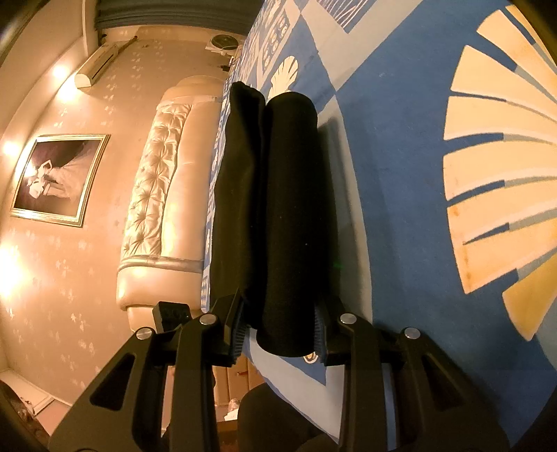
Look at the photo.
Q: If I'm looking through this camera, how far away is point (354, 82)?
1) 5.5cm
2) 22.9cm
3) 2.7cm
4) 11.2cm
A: 4
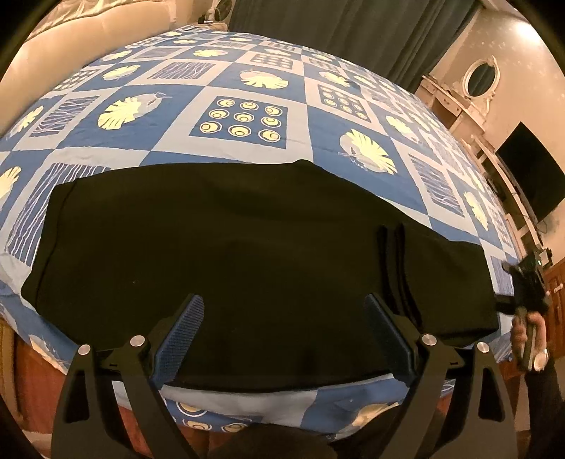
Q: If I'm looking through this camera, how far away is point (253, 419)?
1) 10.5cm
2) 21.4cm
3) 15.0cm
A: 3
